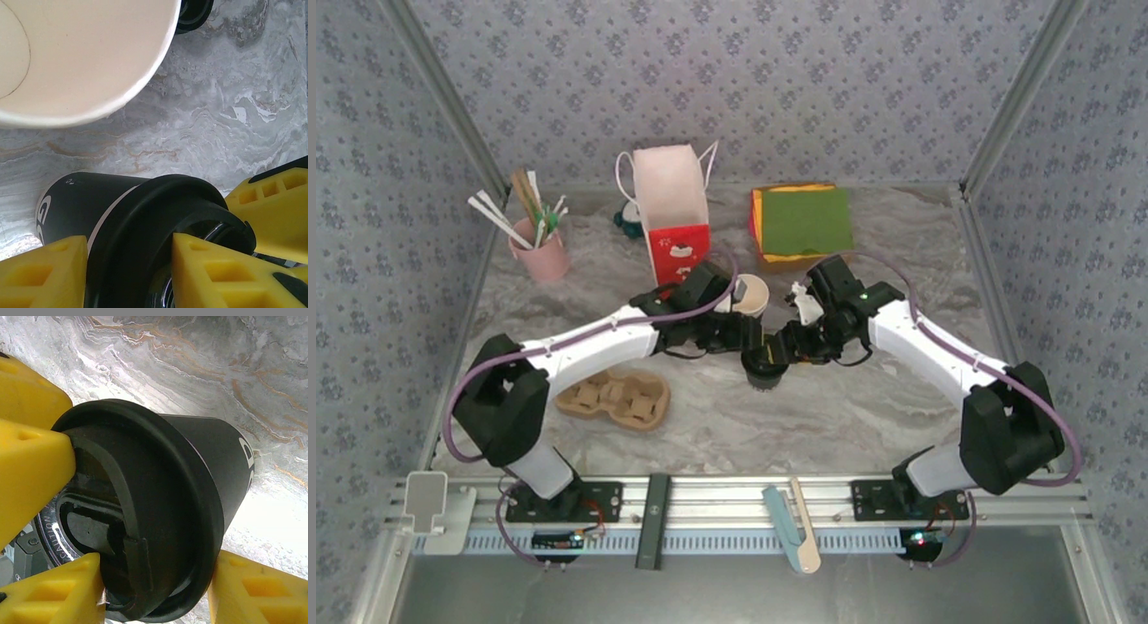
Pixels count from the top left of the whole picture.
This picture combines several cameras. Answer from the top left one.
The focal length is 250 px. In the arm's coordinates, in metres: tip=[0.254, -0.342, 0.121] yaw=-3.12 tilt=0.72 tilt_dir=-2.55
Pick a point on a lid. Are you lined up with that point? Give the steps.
Lid: at (145, 224)
Going straight down, the gripper lands at: (126, 249)
Gap right in the picture ≈ 0.007 m
Gap up in the picture ≈ 0.009 m
Picture right, in the arm's axes = (cos(yaw), sin(yaw)) = (cos(-3.12), sin(-3.12)) = (-1.000, -0.022)
Picture up, in the arm's axes = (-sin(yaw), cos(yaw)) = (0.022, -1.000)
Move = gap right × picture right + gap up × picture up = 0.007 × (-1.000, -0.022) + 0.009 × (0.022, -1.000) = (-0.007, -0.009) m
Target = tip + move = (0.254, -0.342) + (-0.007, -0.009) = (0.247, -0.351) m
Distance to move = √((-0.007)² + (-0.009)²) = 0.011 m
Lined up (within 0.02 m)? 0.011 < 0.02, so yes
